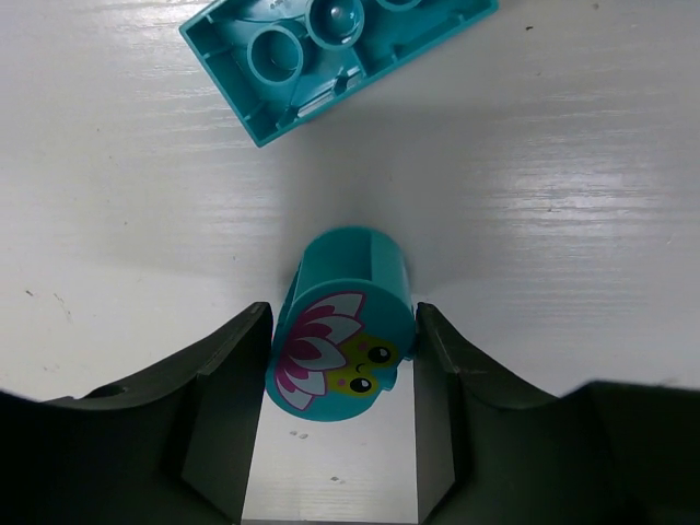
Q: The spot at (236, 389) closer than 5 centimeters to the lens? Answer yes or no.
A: no
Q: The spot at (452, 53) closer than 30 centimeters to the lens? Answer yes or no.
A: yes
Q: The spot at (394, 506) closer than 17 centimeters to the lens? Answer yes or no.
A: no
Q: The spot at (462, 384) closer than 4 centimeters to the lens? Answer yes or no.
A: no
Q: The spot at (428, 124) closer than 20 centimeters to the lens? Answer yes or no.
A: yes
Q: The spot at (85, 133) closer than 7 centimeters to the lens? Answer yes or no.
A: no
